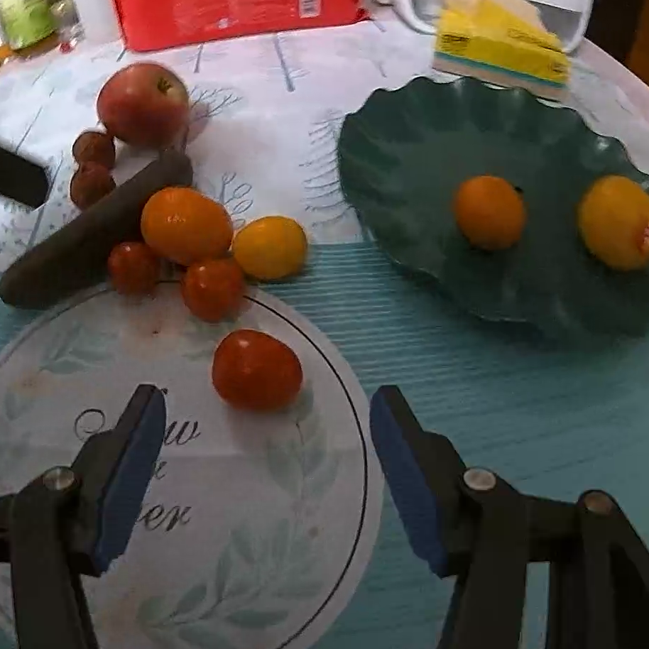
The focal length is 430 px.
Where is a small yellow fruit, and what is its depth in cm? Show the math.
Pixel: (270, 246)
Opposite edges: (234, 259), (306, 238)
Size in pixels = sqrt((306 - 234)**2 + (259 - 238)**2) = 75 px
Real size ~ 3.5 cm
Distance = focal length * real size / size in pixels = 430 * 3.5 / 75 = 20.1 cm
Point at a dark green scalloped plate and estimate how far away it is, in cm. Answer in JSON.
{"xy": [408, 126], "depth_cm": 28.0}
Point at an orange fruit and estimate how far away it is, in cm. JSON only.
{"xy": [490, 212], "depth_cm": 19.0}
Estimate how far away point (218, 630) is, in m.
0.120
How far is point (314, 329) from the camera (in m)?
0.200
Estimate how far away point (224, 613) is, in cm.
12.4
